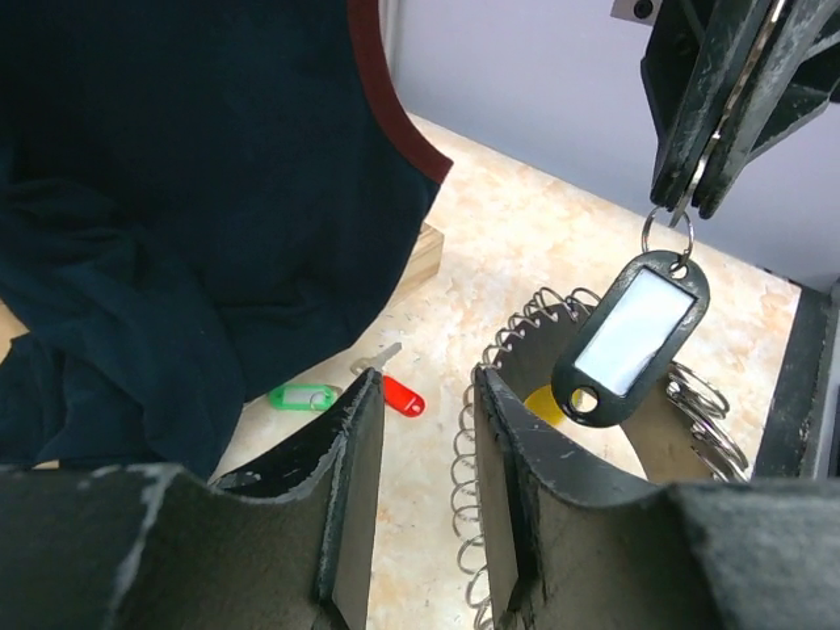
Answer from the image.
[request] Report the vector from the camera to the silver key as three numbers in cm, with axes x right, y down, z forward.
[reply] (-3.1, 3.1, 45.1)
